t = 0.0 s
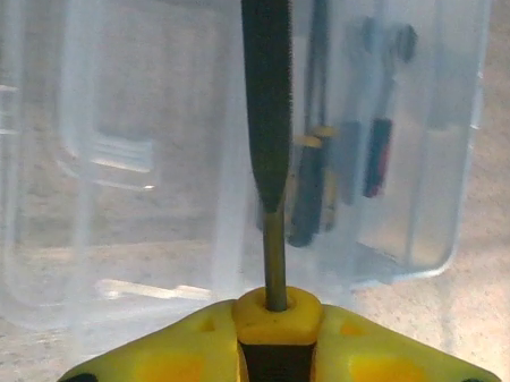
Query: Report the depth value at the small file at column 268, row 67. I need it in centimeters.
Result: Around 6.9 centimeters
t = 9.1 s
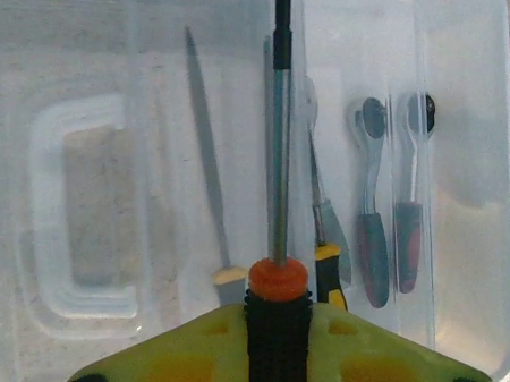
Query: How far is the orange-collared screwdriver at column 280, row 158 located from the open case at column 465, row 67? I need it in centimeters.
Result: Around 27.8 centimeters
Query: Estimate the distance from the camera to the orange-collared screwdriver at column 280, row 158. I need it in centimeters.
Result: Around 8.2 centimeters
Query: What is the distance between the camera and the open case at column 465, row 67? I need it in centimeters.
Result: Around 30.4 centimeters
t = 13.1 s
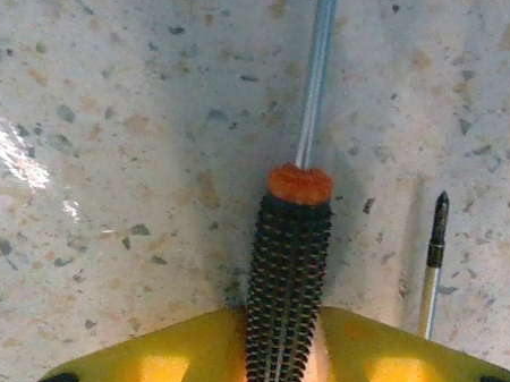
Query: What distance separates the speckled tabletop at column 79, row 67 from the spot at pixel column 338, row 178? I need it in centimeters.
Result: Around 4.9 centimeters
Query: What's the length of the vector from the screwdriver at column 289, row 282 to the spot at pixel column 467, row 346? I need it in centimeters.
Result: Around 5.4 centimeters
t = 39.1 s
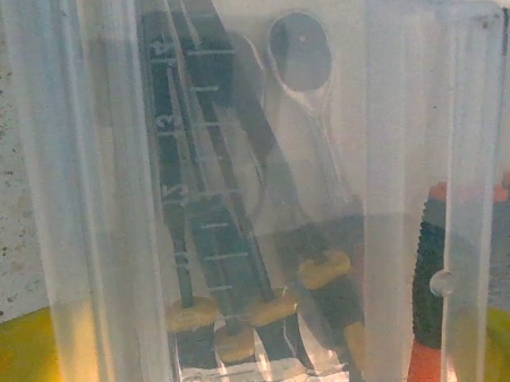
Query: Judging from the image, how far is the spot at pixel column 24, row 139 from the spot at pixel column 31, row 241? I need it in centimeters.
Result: Around 4.1 centimeters
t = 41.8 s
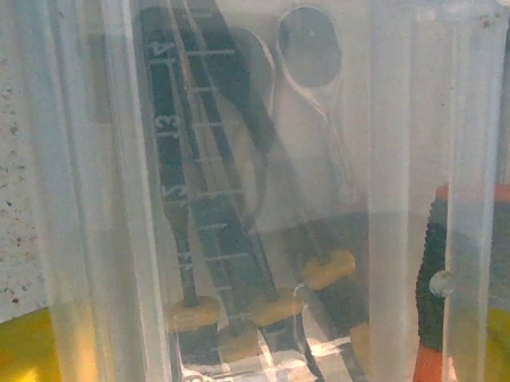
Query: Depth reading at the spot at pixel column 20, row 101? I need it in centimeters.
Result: Around 17.0 centimeters
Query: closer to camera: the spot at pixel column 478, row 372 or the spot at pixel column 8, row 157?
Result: The spot at pixel column 478, row 372
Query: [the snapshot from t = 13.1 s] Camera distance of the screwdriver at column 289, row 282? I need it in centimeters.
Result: Around 7.5 centimeters
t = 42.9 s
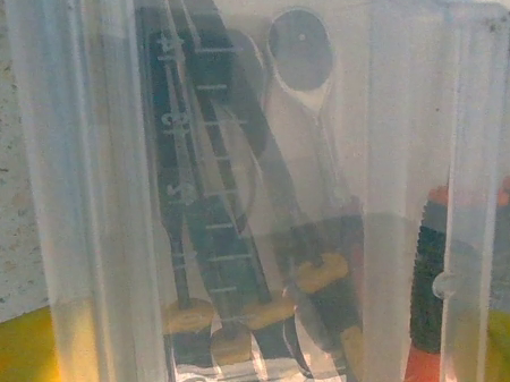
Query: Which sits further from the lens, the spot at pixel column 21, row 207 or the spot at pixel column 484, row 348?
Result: The spot at pixel column 21, row 207
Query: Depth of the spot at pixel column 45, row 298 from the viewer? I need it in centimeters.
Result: Around 18.2 centimeters
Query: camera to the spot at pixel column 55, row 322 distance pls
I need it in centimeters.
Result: Around 8.2 centimeters
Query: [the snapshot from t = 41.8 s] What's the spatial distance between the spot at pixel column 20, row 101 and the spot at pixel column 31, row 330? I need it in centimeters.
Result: Around 11.9 centimeters
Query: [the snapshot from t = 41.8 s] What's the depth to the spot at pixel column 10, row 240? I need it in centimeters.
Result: Around 18.5 centimeters
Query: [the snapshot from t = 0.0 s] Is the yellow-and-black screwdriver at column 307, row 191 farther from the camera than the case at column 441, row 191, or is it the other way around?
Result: The case
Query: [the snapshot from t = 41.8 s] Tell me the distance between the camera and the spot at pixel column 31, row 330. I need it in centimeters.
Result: Around 8.0 centimeters
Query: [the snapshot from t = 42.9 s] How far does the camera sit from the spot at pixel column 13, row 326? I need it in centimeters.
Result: Around 8.2 centimeters
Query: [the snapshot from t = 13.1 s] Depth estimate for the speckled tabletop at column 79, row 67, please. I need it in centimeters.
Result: Around 7.1 centimeters
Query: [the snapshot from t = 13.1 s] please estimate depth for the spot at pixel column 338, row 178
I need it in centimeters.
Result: Around 8.2 centimeters
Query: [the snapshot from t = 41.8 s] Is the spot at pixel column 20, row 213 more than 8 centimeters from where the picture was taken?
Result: Yes
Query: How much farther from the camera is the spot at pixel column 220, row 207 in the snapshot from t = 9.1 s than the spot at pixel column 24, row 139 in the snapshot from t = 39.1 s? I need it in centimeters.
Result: 12.3 centimeters
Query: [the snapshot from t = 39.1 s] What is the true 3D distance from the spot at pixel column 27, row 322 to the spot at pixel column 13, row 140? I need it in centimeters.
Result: Around 11.0 centimeters
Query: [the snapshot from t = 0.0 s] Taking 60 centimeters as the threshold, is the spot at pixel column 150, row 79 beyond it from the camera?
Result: No
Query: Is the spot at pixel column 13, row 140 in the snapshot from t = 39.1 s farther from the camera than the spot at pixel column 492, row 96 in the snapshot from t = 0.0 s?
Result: No
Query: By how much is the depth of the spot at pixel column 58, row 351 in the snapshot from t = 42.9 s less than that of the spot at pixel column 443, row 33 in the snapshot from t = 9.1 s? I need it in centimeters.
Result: 24.0 centimeters
